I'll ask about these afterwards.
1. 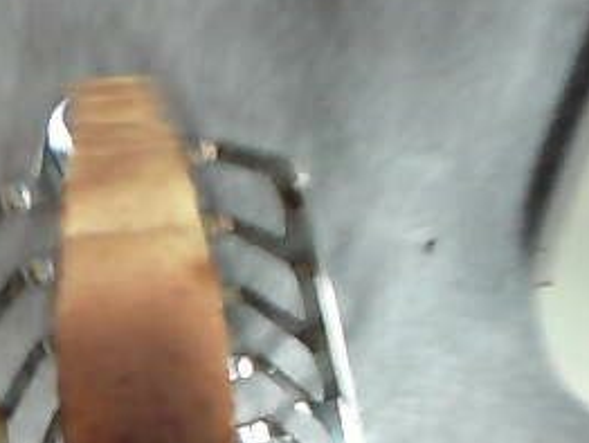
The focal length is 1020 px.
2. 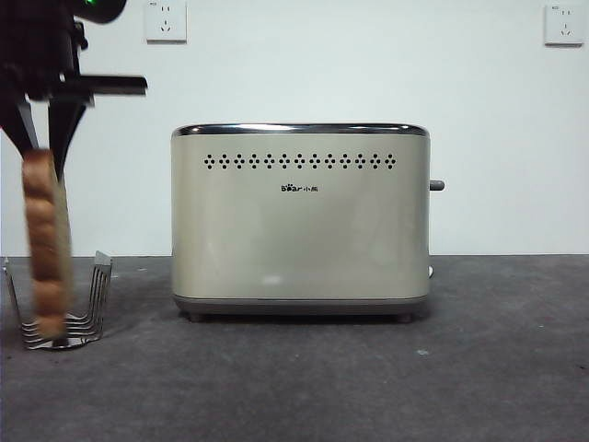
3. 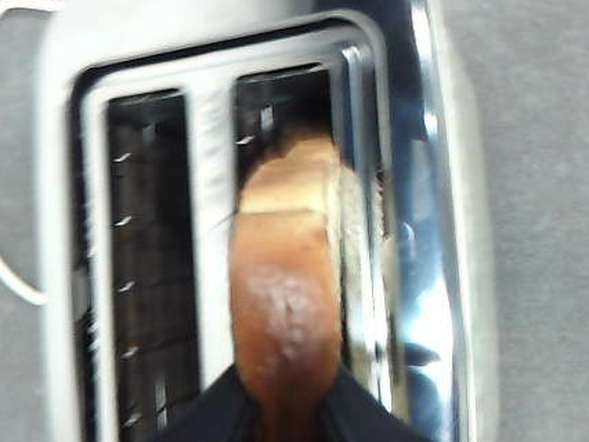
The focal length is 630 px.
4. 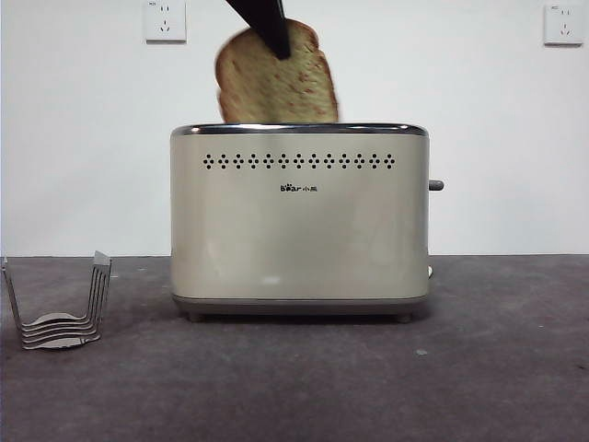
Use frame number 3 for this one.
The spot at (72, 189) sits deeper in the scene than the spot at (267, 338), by 0.14 m.
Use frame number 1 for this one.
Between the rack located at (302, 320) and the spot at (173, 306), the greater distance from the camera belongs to the rack located at (302, 320).
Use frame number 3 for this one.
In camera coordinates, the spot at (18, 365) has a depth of 0.47 m.
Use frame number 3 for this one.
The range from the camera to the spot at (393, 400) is 0.19 m.
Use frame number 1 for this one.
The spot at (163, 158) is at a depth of 0.13 m.
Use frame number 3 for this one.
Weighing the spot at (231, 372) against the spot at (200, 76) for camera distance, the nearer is the spot at (231, 372).
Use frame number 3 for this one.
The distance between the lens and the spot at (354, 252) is 0.19 m.
